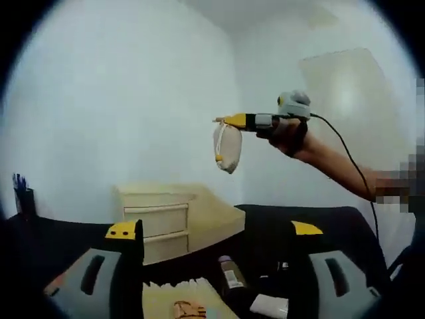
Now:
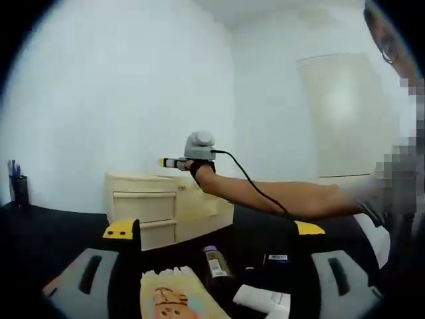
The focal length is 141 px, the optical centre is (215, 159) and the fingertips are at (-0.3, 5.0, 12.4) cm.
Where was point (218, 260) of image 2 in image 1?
[233, 270]
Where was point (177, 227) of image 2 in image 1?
[190, 238]
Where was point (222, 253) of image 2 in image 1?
[236, 263]
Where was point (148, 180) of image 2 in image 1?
[158, 193]
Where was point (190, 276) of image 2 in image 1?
[206, 287]
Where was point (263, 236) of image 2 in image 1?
[276, 243]
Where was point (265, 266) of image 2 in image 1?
[278, 273]
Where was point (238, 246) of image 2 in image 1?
[252, 254]
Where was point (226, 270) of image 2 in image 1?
[242, 281]
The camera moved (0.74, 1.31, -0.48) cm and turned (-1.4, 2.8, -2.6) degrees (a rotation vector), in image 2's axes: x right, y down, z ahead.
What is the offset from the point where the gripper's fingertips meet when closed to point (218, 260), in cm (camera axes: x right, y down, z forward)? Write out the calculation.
Match in image 1: (233, 270)
Lens distortion: too large to triangulate
Depth by eye ≈ 16.6 cm
Right of the camera ≈ 0.4 cm
Down from the camera ≈ 14.6 cm
Offset = (right, down, depth) − fingertips = (0.4, 14.6, 16.6) − (-0.3, 5.0, 12.4) = (0.7, 9.6, 4.2) cm
Is that point where the fingertips would close? no
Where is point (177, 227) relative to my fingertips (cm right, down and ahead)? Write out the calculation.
Match in image 1: (190, 238)
Lens distortion: too large to triangulate
Depth by eye ≈ 26.9 cm
Right of the camera ≈ -8.1 cm
Down from the camera ≈ 14.7 cm
Offset = (right, down, depth) − fingertips = (-8.1, 14.7, 26.9) − (-0.3, 5.0, 12.4) = (-7.8, 9.7, 14.5) cm
Is that point where the fingertips would close? no
